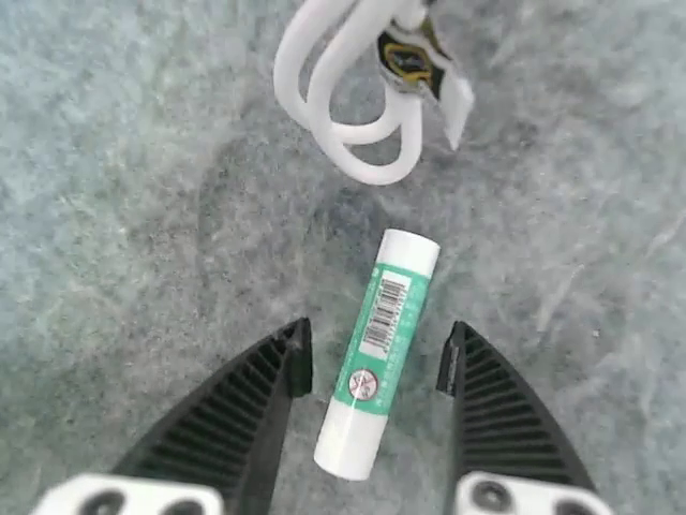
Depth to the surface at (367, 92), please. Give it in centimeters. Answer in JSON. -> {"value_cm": 17.9}
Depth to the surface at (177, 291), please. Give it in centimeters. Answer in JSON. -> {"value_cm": 16.8}
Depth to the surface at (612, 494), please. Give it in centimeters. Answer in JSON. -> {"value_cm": 16.9}
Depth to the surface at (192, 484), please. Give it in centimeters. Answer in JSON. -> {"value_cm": 7.8}
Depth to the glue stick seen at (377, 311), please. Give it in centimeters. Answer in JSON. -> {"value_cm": 15.5}
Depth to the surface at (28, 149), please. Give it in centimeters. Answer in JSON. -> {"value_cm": 17.0}
